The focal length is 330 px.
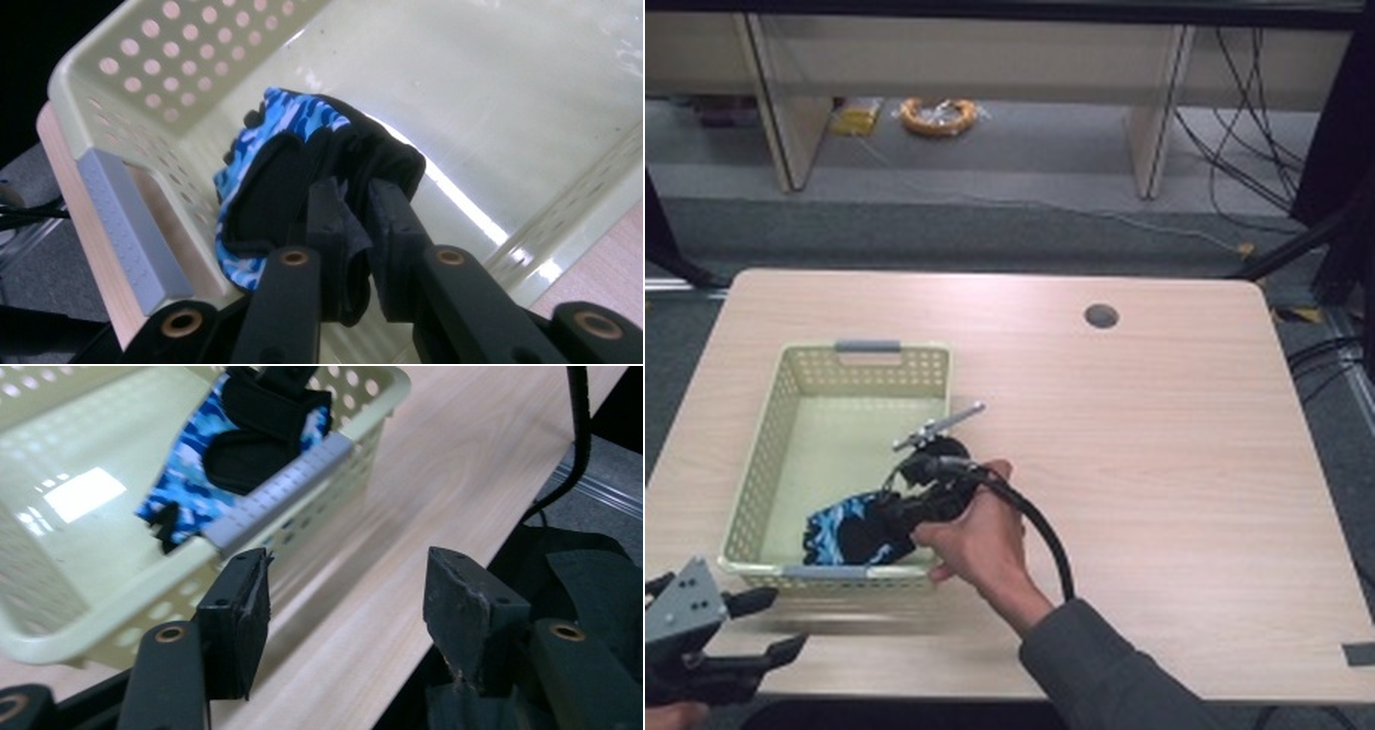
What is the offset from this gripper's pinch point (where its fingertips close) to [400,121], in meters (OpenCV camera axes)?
(0.036, -0.041, 0.077)

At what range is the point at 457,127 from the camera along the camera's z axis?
179 millimetres

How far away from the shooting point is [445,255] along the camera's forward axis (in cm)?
6.6

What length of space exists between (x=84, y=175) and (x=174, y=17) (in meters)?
0.101

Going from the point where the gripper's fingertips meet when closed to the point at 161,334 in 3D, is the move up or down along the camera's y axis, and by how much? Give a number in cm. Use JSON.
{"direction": "down", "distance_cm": 1.8}

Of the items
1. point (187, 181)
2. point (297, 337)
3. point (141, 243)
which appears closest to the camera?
point (297, 337)

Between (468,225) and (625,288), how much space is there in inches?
2.51

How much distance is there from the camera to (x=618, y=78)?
163 millimetres

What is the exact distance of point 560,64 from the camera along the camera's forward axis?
6.81 inches

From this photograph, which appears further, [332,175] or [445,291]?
[332,175]

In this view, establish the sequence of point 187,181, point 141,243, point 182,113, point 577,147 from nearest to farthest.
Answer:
point 141,243
point 577,147
point 187,181
point 182,113

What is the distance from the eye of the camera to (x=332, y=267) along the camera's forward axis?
7.2 cm

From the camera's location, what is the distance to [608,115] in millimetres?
159

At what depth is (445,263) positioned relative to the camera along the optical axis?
64 millimetres

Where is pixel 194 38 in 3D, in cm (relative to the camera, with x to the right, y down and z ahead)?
(-7.5, -8.5, 19.5)

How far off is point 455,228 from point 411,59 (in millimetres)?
105

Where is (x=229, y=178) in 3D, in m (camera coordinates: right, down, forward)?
(-0.045, -0.002, 0.164)

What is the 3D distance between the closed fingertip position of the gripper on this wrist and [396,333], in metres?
0.082

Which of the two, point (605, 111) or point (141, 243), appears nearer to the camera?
point (141, 243)

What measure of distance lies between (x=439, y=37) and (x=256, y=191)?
0.153 meters

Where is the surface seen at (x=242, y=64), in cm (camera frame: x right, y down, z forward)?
(-5.4, -8.1, 22.6)

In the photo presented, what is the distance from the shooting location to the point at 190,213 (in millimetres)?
159

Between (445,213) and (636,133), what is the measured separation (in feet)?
0.306

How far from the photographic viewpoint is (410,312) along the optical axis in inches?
2.81

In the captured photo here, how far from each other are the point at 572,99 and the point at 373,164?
0.433 ft

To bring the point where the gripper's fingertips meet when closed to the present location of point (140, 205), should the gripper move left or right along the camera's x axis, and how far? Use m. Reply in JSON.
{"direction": "left", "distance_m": 0.080}

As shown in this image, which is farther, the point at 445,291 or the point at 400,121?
the point at 400,121
